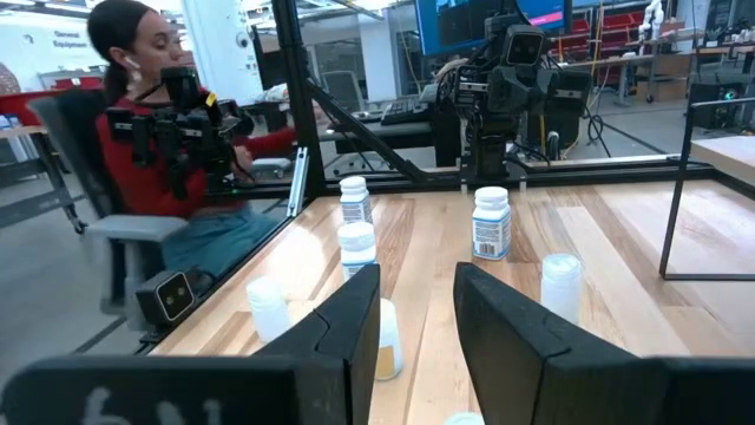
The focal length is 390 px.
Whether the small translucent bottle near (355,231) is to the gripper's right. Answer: No.
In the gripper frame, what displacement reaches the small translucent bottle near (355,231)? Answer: Left: 1.5 inches, then down: 4.1 inches, then forward: 11.1 inches.
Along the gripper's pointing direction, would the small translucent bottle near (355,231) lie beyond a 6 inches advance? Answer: Yes.
